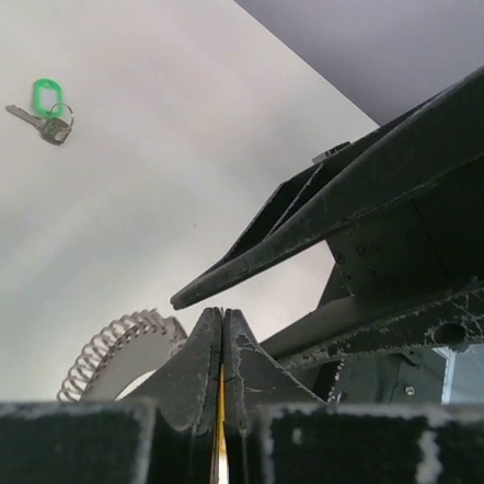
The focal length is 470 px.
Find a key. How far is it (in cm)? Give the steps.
Pixel: (53, 128)
Opposite edges: (6, 106), (67, 137)
Size in the image = sqrt((67 - 6)**2 + (137 - 106)**2) = 68 px
Physical size ~ 5.3 cm
Depth = focal length * physical size / size in the image = 470 * 5.3 / 68 = 36.6 cm
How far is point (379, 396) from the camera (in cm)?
42.8
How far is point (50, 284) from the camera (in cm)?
33.4
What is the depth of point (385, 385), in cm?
43.8
